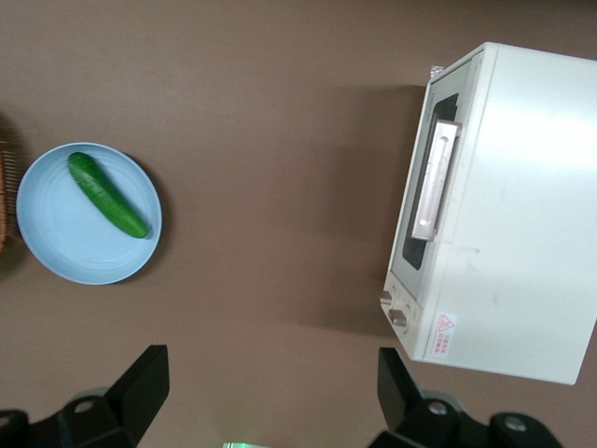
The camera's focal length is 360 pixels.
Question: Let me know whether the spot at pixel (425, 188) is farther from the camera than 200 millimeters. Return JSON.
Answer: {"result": true}

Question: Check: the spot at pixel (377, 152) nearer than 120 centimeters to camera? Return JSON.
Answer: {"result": true}

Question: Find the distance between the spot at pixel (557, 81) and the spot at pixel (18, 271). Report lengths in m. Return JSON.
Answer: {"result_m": 0.818}

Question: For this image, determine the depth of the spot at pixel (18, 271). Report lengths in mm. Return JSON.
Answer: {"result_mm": 605}

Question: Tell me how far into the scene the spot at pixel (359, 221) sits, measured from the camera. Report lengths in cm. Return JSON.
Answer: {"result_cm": 60.1}

